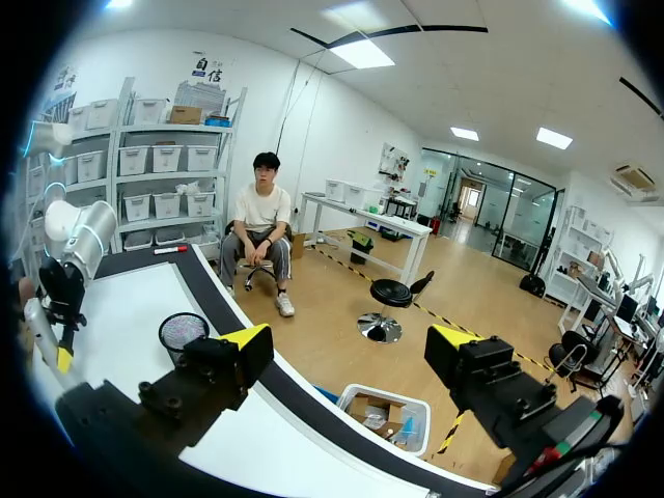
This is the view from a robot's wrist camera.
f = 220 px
What's the depth to pixel <283, 398>? Give it in m. Roughly is fine.
Answer: It's about 0.28 m away.
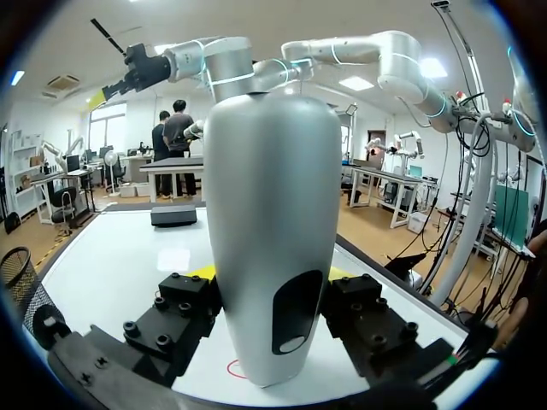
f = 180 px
What's the depth to pixel <349, 246>? Give it in m. Roughly is fine.
Answer: It's about 0.35 m away.
